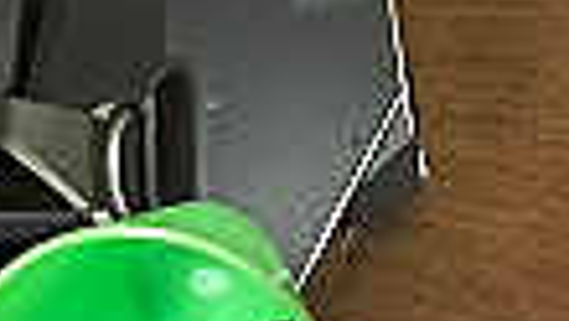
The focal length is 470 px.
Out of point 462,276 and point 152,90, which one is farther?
point 462,276

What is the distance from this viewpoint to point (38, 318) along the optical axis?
13.4 cm

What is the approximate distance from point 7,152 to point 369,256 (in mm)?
526

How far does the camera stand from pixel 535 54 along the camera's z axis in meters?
0.688

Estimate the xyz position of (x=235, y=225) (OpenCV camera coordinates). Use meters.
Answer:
(-0.017, 0.023, 0.163)

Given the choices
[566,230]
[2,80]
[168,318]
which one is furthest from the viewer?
[566,230]

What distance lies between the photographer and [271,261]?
144 millimetres

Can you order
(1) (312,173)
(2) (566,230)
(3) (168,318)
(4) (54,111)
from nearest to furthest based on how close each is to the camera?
(3) (168,318)
(4) (54,111)
(1) (312,173)
(2) (566,230)

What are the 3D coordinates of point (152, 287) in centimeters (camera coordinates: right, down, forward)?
(-4.9, 4.7, 17.0)

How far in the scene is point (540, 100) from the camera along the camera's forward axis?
683 millimetres

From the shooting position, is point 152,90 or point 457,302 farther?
point 457,302

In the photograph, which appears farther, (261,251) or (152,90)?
(152,90)

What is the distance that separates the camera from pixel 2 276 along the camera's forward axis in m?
0.122

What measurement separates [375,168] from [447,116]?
330mm

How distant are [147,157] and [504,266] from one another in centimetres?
51.0

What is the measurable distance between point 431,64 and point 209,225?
24.70 inches

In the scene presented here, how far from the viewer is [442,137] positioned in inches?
27.31

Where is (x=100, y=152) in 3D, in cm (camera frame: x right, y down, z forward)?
(-14.2, -0.6, 34.9)

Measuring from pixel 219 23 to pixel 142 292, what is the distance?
34.6 cm

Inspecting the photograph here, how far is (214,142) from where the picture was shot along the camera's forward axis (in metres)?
0.434

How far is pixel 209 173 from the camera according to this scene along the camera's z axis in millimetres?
428

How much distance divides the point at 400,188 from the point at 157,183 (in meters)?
0.225

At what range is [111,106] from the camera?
1.309ft
